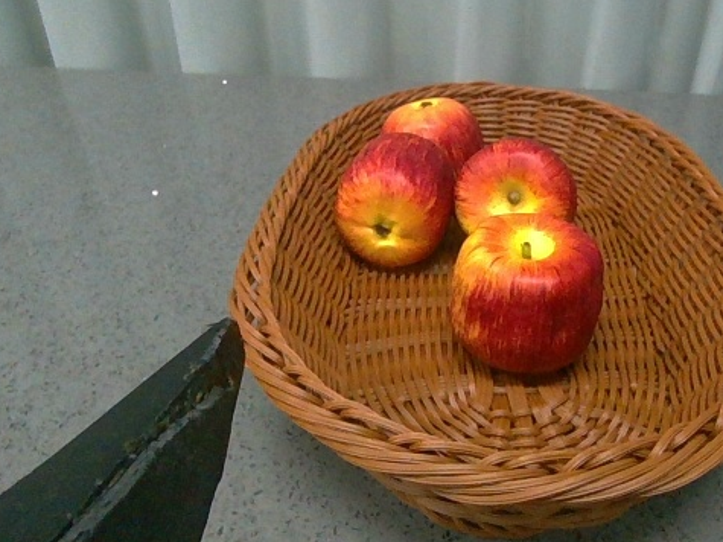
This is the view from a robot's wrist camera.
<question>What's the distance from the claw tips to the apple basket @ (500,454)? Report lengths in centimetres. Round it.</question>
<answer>10</answer>
